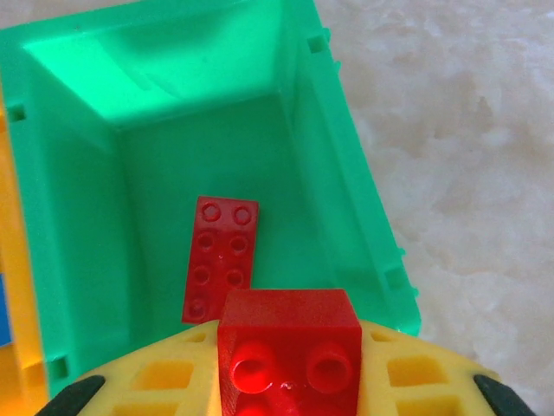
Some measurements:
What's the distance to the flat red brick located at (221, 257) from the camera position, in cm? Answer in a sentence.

In camera coordinates, the flat red brick located at (221, 257) has a depth of 16.9 centimetres.

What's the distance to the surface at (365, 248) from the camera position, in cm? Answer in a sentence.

In camera coordinates, the surface at (365, 248) has a depth of 11.8 centimetres.

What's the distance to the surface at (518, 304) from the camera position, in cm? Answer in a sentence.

In camera coordinates, the surface at (518, 304) has a depth of 19.0 centimetres.

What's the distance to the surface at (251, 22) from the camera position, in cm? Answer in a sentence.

In camera coordinates, the surface at (251, 22) has a depth of 14.1 centimetres.

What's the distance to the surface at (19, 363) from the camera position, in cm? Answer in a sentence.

In camera coordinates, the surface at (19, 363) has a depth of 10.9 centimetres.

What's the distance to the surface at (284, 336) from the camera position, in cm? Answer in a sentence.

In camera coordinates, the surface at (284, 336) has a depth of 6.8 centimetres.

